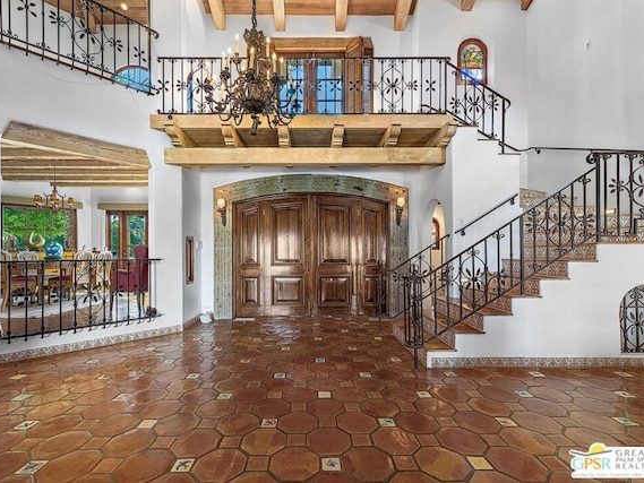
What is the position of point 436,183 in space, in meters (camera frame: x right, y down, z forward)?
(1.97, -1.00, 5.54)

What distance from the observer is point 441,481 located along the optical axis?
187 centimetres

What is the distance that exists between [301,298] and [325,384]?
124 inches

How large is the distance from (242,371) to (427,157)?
417 centimetres

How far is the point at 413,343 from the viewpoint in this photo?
3784mm

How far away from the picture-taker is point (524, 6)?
240 inches

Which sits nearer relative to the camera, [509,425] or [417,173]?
[509,425]

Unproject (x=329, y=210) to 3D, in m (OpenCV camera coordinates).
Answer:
(0.15, -0.62, 6.38)

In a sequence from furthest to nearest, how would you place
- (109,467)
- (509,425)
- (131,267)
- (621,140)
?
(131,267) → (621,140) → (509,425) → (109,467)

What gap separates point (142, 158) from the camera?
477 cm

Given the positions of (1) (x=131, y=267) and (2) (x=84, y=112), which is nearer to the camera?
(2) (x=84, y=112)

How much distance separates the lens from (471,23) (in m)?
6.10

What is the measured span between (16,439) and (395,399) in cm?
292

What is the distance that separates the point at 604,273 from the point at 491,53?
469 centimetres

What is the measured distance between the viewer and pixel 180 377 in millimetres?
3291

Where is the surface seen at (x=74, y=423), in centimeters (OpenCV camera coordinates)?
(-193, 142, 237)

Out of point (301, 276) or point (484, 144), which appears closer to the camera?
point (484, 144)

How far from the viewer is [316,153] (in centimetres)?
518

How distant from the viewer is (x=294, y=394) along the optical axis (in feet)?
9.65

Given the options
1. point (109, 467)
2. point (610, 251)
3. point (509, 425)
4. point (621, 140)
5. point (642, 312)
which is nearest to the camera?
point (109, 467)

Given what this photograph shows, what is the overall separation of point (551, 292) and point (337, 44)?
5823mm

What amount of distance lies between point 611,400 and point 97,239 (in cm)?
1228

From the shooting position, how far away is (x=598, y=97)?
573 cm
